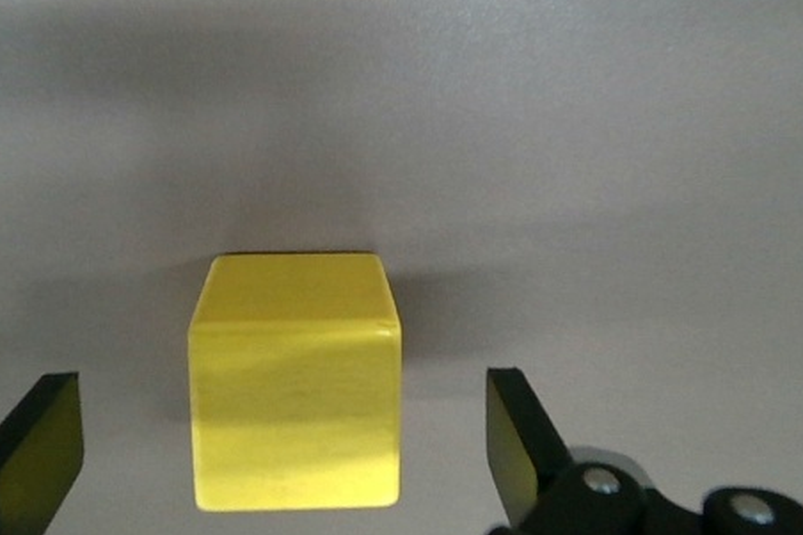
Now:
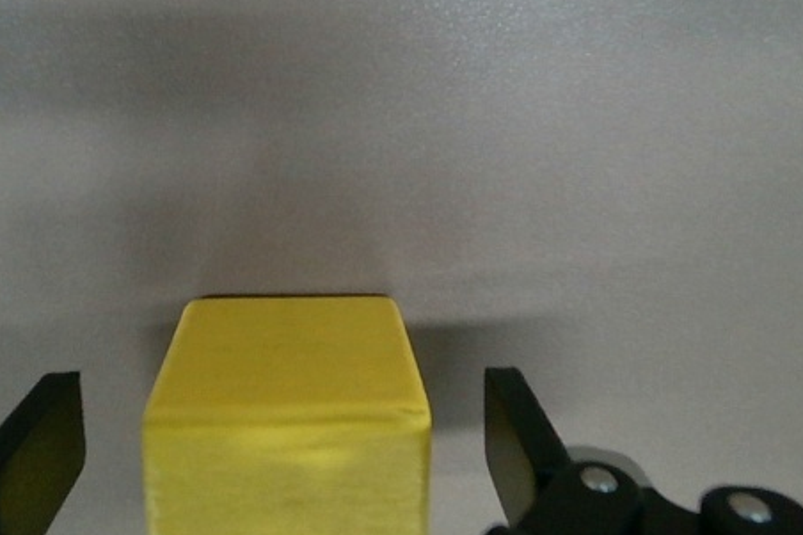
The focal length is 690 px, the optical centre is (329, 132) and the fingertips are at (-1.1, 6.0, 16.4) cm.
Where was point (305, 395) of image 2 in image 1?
[308, 315]
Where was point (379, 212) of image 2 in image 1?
[367, 185]
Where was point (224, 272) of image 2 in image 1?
[243, 233]
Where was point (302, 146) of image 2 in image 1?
[306, 133]
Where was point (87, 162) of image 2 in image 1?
[135, 146]
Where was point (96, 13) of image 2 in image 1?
[142, 25]
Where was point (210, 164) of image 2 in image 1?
[232, 147]
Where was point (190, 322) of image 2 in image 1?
[218, 271]
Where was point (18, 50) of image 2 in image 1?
[81, 58]
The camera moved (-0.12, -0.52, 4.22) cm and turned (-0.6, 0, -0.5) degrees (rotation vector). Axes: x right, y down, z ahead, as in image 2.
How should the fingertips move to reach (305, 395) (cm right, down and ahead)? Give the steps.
In image 1: (308, 315)
Lens distortion: small
Without the rotation = (308, 315) rotated by (0.6, 0, 0.5) degrees = (306, 307)
Shift in y = 307 - 395 = -88 px
Pixels from centre = 307 - 132 = 175 px
Depth = (focal length * move down - pixels from centre * move ahead) / shift = (690 * (-0.52) - 175 * 4.22) / (-88) = (-358.8 - 738.5) / (-88) = -1097.3 / (-88) = 12.5 cm
Right of the camera = (x - centre x) * depth / focal length = (305 - 329) * 12.5 / 690 = -0.4 cm
Down from the camera = (y - centre y) * depth / focal length = (395 - 132) * 12.5 / 690 = 4.8 cm
Offset = (right, down, depth) - fingertips = (-0.4, 4.8, 12.5) - (-1.1, 6.0, 16.4) = (0.7, -1.2, -3.9) cm
Between the fingers? maybe
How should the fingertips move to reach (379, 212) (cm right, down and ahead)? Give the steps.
In image 1: (367, 185)
Lens distortion: small
Without the rotation = (367, 185) rotated by (0.6, 0, 0.5) degrees = (367, 178)
Shift in y = 178 - 212 = -34 px
Pixels from centre = 178 - 132 = 46 px
Depth = (focal length * move down - pixels from centre * move ahead) / shift = (690 * (-0.52) - 46 * 4.22) / (-34) = (-358.8 - 194.12) / (-34) = -552.92 / (-34) = 16.3 cm
Right of the camera = (x - centre x) * depth / focal length = (379 - 329) * 16.3 / 690 = 1.2 cm
Down from the camera = (y - centre y) * depth / focal length = (212 - 132) * 16.3 / 690 = 1.9 cm
Offset = (right, down, depth) - fingertips = (1.2, 1.9, 16.3) - (-1.1, 6.0, 16.4) = (2.3, -4.1, -0.1) cm
Between the fingers? no
